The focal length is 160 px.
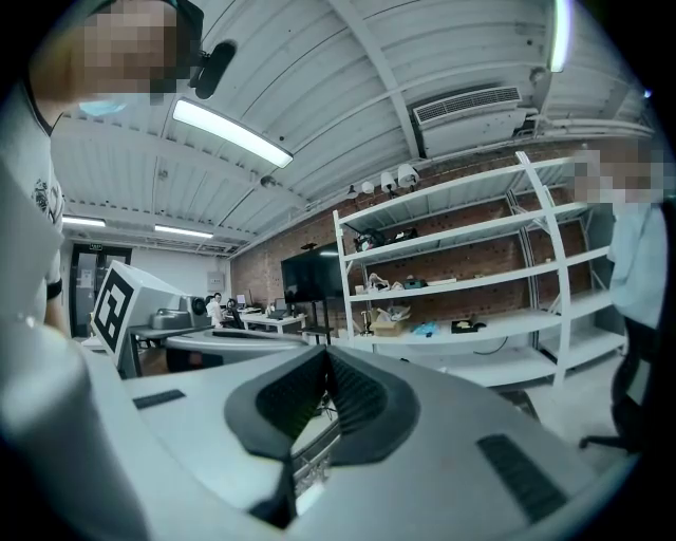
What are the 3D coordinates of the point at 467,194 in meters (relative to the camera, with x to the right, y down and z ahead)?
(1.401, -0.760, 1.210)

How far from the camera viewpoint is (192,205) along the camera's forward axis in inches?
87.46

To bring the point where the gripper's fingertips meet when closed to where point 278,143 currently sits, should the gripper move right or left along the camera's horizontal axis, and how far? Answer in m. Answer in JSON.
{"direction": "left", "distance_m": 0.584}

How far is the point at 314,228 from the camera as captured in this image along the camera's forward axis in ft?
8.99

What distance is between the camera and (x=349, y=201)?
2363 mm

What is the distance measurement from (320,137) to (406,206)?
4.174 ft

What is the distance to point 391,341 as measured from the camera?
1311 millimetres

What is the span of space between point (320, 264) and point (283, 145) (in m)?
1.57

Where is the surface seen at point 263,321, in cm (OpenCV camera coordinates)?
(-103.7, 82.6, 237.0)

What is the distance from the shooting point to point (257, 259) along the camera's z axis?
148.13 inches

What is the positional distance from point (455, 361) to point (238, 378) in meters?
2.00

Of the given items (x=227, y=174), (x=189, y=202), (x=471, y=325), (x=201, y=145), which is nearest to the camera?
(x=471, y=325)

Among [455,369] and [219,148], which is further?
[219,148]

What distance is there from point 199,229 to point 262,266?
165.0cm

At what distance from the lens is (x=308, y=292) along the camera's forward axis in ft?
7.15

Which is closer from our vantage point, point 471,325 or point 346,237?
point 471,325

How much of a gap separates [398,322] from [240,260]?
4464 millimetres

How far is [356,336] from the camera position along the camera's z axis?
1558mm

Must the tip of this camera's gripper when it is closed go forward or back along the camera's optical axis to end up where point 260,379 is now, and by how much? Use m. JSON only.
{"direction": "back", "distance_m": 0.043}

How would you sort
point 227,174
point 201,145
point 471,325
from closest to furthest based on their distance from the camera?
point 471,325 → point 201,145 → point 227,174

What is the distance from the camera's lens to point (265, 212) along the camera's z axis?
9.946ft

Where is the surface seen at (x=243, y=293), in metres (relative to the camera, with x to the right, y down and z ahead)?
(-2.387, 0.650, 4.132)

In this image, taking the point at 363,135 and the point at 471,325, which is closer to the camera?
the point at 471,325

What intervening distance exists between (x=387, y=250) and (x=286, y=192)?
77.08 inches

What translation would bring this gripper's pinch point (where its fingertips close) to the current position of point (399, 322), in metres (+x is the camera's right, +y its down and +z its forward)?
(0.683, 0.447, 1.283)

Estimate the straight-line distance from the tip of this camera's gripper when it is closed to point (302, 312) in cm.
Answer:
274.2

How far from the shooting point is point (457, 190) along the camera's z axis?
1150mm
